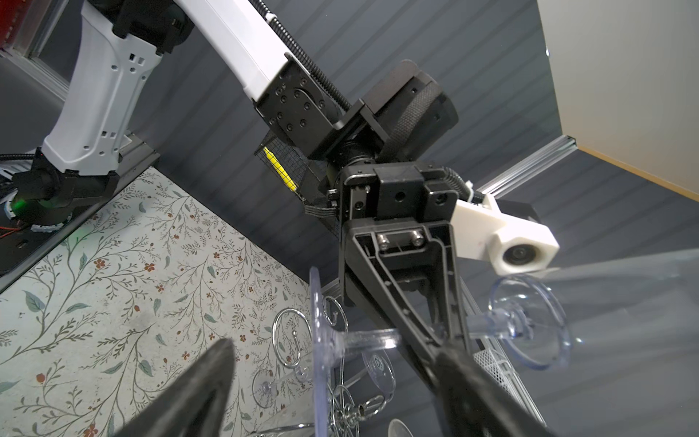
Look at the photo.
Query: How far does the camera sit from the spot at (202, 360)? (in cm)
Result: 8.1 cm
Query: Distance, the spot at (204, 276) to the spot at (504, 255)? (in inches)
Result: 24.1 in
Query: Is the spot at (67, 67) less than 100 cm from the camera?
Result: yes
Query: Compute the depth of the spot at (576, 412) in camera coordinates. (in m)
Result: 0.440 m
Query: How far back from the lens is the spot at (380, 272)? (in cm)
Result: 13.3 cm
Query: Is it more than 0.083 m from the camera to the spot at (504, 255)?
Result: yes
